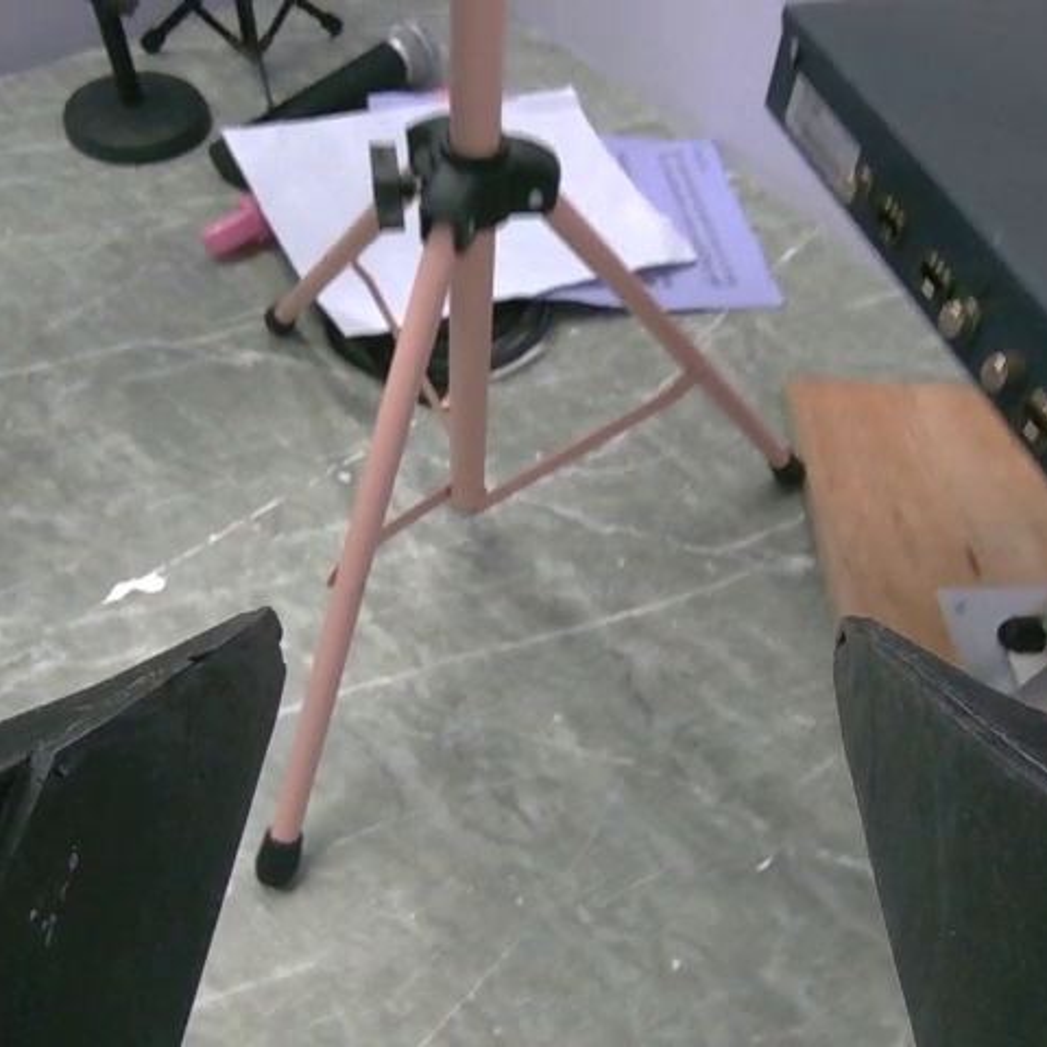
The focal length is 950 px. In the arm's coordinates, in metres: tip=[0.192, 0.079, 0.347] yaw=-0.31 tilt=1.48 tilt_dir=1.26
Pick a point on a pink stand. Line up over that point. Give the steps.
Pink stand: at (491, 162)
Spot straight below the gripper: (504, 988)
Offset right in the image ~ -0.025 m
Offset up in the image ~ 0.238 m
Image right, in the arm's axes = (cos(yaw), sin(yaw)) = (cos(-0.31), sin(-0.31)) = (0.952, -0.305)
Image up, in the arm's axes = (-sin(yaw), cos(yaw)) = (0.305, 0.952)
Move = offset right * image right + offset up * image up = -0.025 * (0.952, -0.305) + 0.238 * (0.305, 0.952) = (0.049, 0.234) m
New position = tip + move = (0.192, 0.079) + (0.049, 0.234) = (0.241, 0.313) m
Distance to move = sqrt(0.049**2 + 0.234**2) = 0.239 m
Already lined up (within 0.02 m)? 0.239 >= 0.02, so no
